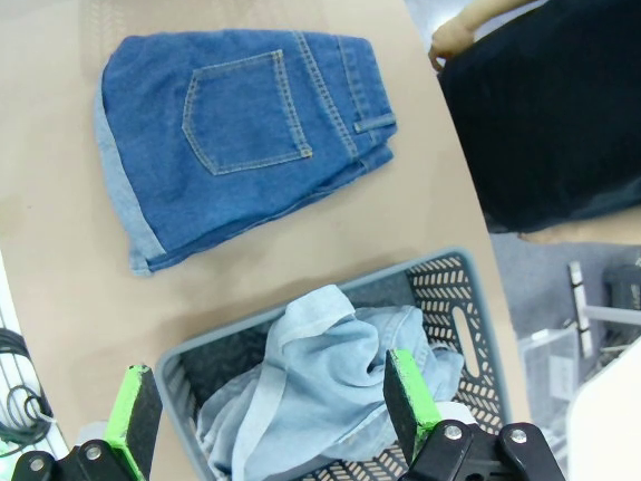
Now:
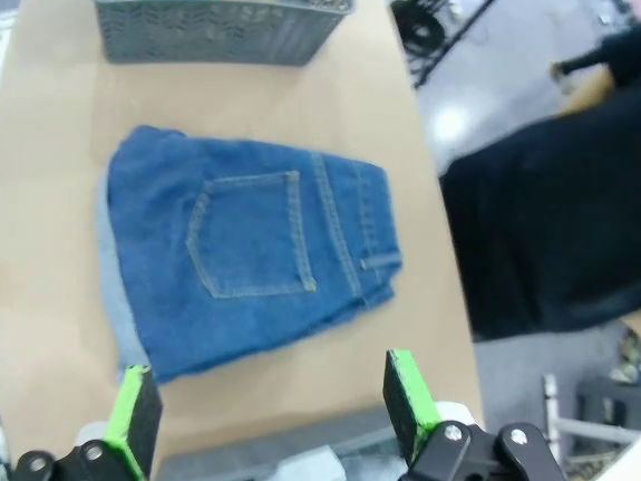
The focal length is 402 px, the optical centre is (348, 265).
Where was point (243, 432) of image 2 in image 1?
[259, 306]
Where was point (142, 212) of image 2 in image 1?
[136, 106]
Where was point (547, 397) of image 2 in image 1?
[575, 286]
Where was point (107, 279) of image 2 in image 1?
[111, 173]
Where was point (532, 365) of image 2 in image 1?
[555, 252]
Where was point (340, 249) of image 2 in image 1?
[332, 115]
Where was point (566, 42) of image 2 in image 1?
out of view
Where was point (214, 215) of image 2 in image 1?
[206, 100]
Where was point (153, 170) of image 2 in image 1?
[142, 68]
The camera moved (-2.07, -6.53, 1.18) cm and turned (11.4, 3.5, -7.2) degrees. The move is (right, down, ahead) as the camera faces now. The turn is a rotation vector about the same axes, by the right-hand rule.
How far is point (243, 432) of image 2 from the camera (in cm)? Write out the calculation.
In image 1: (259, 306)
Lens distortion: too large to triangulate
Estimated depth ≈ 40.3 cm
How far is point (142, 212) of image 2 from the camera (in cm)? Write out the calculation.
In image 1: (136, 106)
Lens distortion: too large to triangulate
Estimated depth ≈ 34.2 cm
